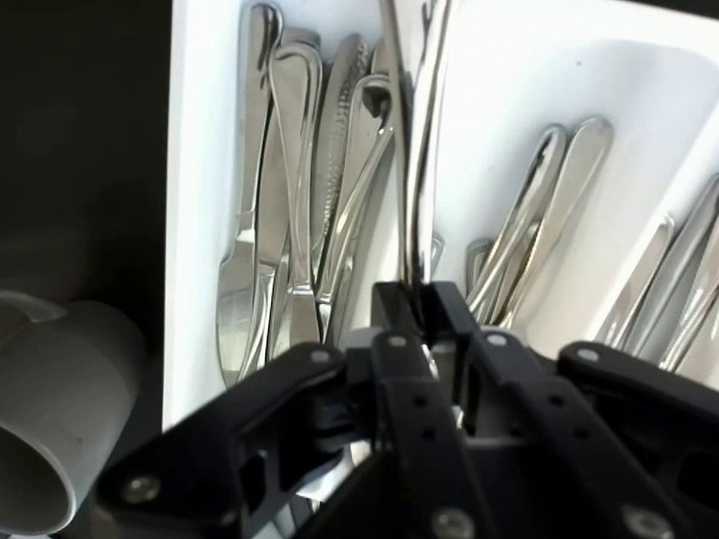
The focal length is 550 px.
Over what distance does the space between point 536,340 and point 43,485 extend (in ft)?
0.875

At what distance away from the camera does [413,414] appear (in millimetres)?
95

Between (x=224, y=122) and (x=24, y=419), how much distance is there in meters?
0.159

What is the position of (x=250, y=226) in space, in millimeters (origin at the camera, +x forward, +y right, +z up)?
(274, -55, 22)

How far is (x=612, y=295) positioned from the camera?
27.4 centimetres

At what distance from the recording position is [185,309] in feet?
0.875

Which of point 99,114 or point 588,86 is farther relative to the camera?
point 99,114

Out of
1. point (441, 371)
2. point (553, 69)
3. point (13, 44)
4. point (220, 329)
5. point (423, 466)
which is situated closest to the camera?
point (423, 466)

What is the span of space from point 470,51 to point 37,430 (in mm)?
247

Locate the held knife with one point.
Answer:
(427,134)

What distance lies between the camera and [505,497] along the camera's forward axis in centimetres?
8.6

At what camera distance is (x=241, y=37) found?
0.230 metres

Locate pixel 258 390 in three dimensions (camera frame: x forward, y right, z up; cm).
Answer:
(10.7, -2.0, -2.4)

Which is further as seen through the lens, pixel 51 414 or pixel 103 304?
pixel 103 304

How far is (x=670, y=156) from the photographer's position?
0.241 metres

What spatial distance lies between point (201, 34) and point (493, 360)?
16.5 cm

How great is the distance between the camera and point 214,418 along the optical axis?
0.098 meters

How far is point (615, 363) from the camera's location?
0.122 m
